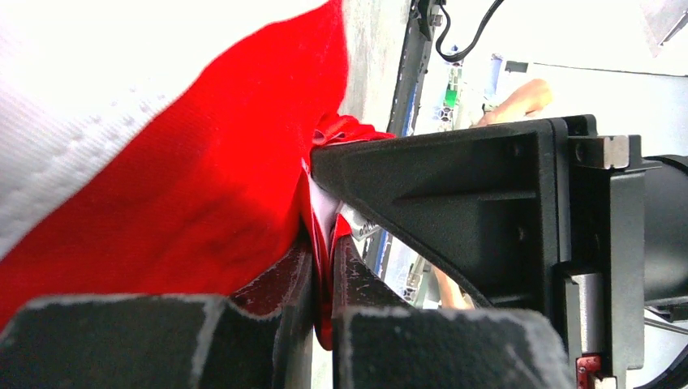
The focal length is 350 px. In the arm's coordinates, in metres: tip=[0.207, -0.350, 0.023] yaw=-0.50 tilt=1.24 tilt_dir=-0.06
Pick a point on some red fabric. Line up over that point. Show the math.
Red fabric: pixel (178, 224)
Spot straight below the gripper: (328, 237)
Error right in the image ≈ -0.062 m
Error up in the image ≈ 0.039 m
Image right, in the arm's axes = (cos(yaw), sin(yaw)) = (cos(-0.50), sin(-0.50)) = (0.878, -0.479)
Image up, in the arm's axes = (-sin(yaw), cos(yaw)) = (0.479, 0.878)
Move = error right × image right + error up × image up = -0.062 × (0.878, -0.479) + 0.039 × (0.479, 0.878) = (-0.036, 0.064) m
Target = tip + move = (0.207, -0.350) + (-0.036, 0.064) = (0.171, -0.286) m
Distance to move = √((-0.036)² + 0.064²) = 0.073 m
Lined up to begin with (within 0.02 m)? 0.073 ≥ 0.02, so no
